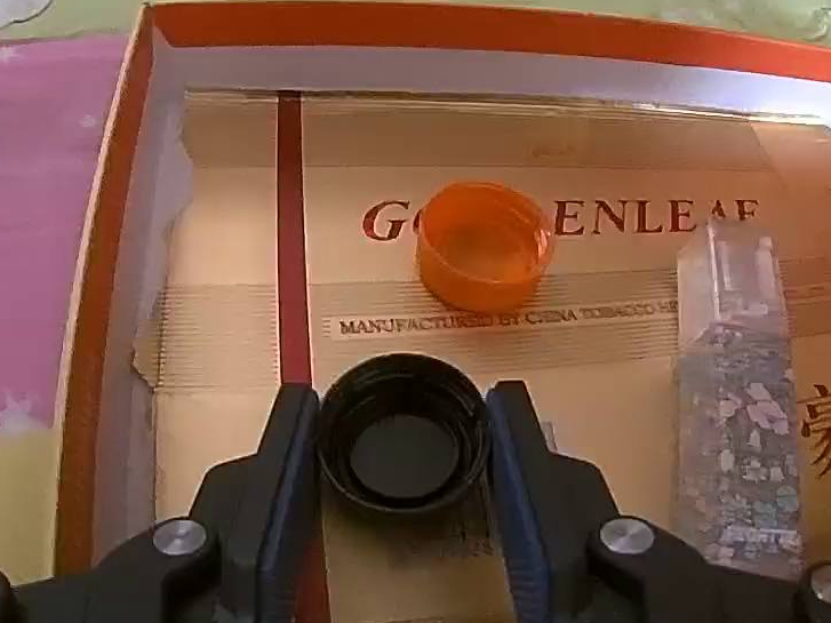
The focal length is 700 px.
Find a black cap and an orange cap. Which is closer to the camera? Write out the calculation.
Black cap: at (405, 441), depth: about 12.7 cm
Orange cap: at (485, 247), depth: about 15.9 cm
Comparison: 12.7 < 15.9
Closer to the camera: black cap
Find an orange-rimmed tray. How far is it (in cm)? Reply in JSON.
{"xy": [528, 32], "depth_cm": 18.2}
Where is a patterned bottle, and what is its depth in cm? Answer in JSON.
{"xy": [736, 398], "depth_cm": 12.3}
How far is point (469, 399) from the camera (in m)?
0.12
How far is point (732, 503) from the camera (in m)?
0.11
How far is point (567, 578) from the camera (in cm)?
7.4
